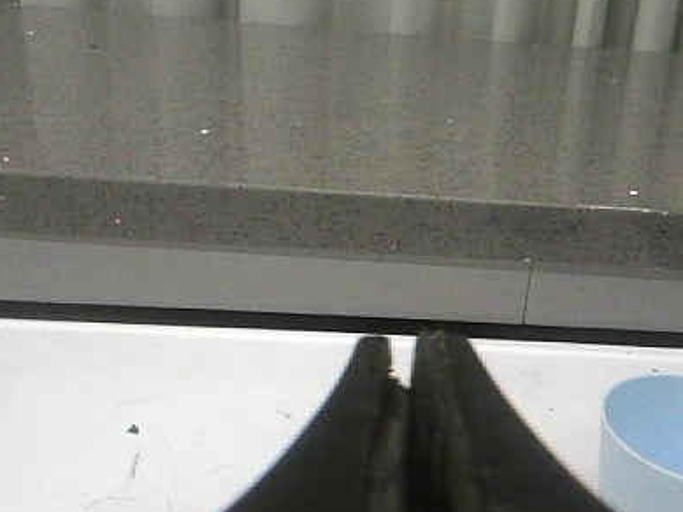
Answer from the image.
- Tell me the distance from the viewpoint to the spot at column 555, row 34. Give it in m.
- 1.107 m
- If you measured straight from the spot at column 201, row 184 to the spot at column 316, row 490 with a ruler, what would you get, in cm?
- 45.5 cm
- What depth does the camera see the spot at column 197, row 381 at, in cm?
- 50.2 cm
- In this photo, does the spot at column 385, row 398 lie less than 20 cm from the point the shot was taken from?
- Yes
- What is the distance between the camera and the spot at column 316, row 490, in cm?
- 8.2 cm
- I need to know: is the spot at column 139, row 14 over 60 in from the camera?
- No
